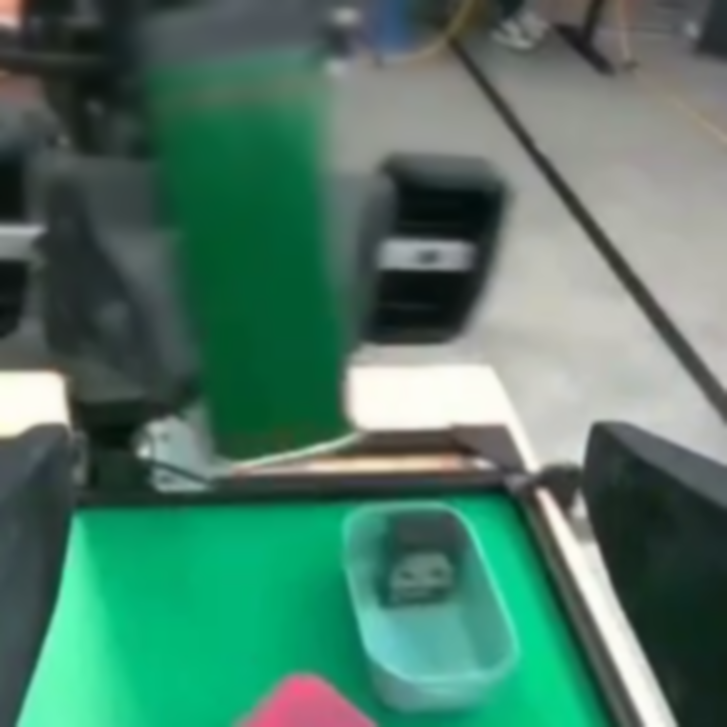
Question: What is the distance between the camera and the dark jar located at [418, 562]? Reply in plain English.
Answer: The estimated depth of the dark jar located at [418, 562] from the camera is 26.0 inches.

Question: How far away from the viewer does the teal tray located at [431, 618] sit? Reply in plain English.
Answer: The teal tray located at [431, 618] lies at roughly 26.8 inches from the camera.

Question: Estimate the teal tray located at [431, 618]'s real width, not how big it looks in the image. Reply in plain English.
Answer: For the teal tray located at [431, 618], the width is 4.6 inches.

